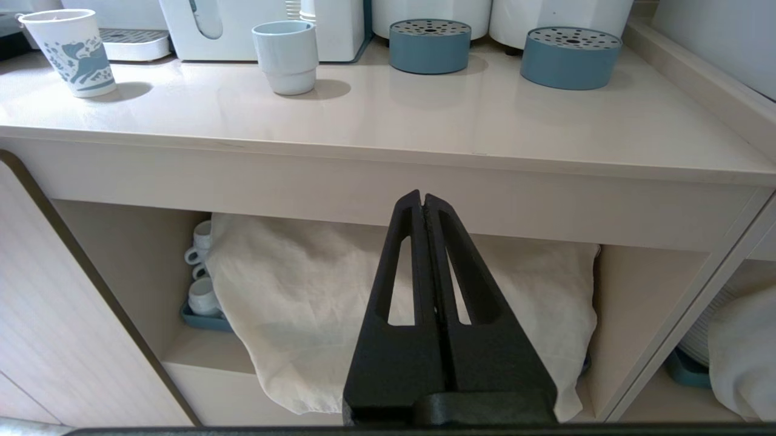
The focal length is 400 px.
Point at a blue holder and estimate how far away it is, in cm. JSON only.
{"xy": [570, 53], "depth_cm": 49.4}
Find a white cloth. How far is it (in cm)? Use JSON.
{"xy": [292, 267], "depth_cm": 72.1}
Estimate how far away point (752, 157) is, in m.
0.373
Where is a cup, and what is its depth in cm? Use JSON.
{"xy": [284, 38], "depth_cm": 45.6}
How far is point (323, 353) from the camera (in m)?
0.748
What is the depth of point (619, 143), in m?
0.402
